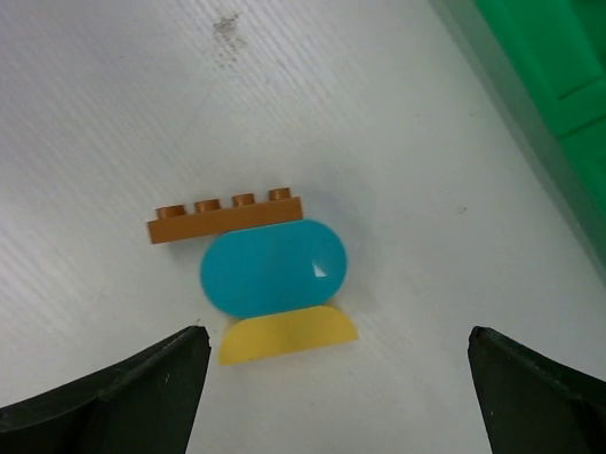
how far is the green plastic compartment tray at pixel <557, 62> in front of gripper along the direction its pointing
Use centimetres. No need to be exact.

11 centimeters

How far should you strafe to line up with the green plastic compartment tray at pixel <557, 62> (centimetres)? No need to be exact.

Right by 9 centimeters

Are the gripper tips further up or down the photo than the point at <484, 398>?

Up

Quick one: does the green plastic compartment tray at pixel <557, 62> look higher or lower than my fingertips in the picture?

Higher

